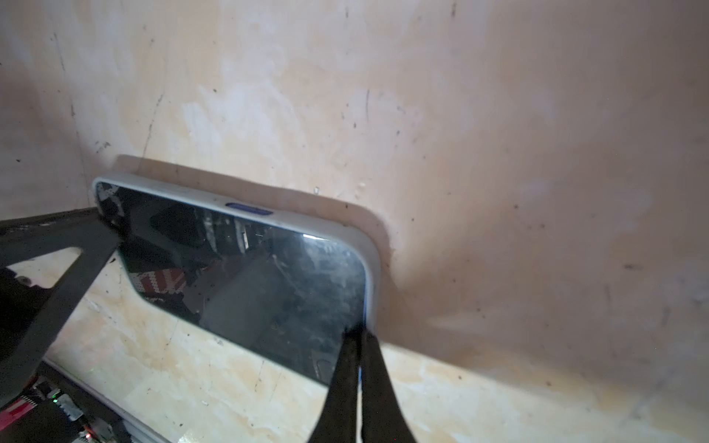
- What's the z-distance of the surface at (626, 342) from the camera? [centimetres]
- 6.3 centimetres
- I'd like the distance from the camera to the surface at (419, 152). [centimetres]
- 6.6 centimetres
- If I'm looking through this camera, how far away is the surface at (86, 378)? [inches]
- 12.3 inches
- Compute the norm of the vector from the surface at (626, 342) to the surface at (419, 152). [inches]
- 2.8 inches
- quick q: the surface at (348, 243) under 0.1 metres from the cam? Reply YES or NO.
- YES
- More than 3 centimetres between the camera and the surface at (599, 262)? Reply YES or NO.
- YES
